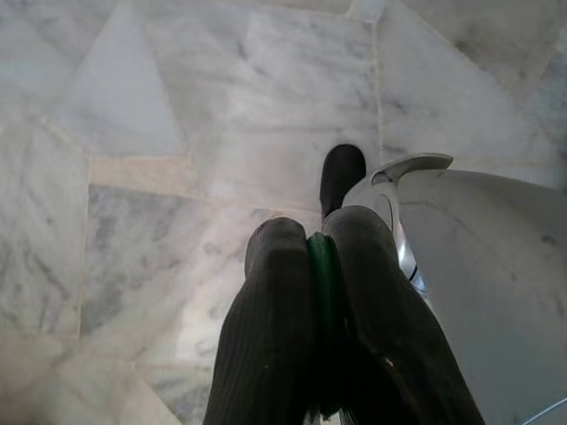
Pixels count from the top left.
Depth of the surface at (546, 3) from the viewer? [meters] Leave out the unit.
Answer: 0.565
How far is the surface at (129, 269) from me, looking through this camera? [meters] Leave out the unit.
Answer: 0.662
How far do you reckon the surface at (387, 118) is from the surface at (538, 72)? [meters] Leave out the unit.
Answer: 0.246
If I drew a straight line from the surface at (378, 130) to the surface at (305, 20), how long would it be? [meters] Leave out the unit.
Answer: 0.206
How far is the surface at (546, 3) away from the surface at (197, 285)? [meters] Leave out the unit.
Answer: 0.718
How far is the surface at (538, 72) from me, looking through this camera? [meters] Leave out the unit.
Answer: 0.582
